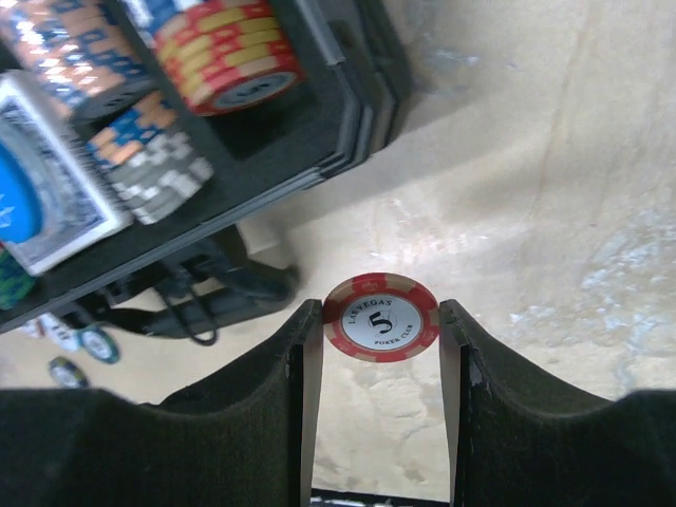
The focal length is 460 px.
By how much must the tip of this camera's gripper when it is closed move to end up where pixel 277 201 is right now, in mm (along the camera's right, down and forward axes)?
(-35, -35, 10)

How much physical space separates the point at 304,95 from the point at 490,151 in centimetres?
7.4

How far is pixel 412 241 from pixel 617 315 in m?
0.090

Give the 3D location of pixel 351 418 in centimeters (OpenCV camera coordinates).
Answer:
(0.9, 10.3, 28.5)

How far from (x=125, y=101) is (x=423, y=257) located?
13.1cm

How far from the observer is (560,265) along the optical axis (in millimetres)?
176

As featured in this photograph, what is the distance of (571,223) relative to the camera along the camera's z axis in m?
0.166

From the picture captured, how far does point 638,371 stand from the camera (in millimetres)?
181

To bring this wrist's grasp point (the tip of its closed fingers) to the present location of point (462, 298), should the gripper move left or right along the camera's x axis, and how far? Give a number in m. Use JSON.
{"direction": "right", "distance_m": 0.042}

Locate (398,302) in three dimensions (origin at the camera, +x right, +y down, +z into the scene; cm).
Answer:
(2.0, 1.6, 14.5)

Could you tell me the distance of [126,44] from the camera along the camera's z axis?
0.155 m

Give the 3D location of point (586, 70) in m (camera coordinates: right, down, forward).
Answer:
(0.081, -0.060, 0.141)

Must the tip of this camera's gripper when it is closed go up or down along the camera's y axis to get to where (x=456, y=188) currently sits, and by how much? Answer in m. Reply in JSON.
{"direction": "up", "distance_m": 0.044}

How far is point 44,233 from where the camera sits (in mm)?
206

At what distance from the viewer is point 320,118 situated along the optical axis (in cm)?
13.9

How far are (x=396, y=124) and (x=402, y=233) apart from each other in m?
0.065

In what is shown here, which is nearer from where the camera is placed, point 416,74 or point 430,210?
point 416,74

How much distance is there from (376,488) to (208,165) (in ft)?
0.821

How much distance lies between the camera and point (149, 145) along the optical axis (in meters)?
0.159

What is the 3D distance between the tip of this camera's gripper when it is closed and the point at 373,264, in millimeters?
72

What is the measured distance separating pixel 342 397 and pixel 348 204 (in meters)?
0.130

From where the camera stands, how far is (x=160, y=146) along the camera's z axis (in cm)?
16.0

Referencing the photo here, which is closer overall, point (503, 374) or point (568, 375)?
point (503, 374)

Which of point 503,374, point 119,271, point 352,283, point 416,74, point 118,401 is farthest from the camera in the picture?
point 119,271

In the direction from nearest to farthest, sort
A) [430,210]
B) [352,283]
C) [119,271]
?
[352,283] < [430,210] < [119,271]

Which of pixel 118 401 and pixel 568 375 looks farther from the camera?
pixel 568 375

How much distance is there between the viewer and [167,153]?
0.161 meters
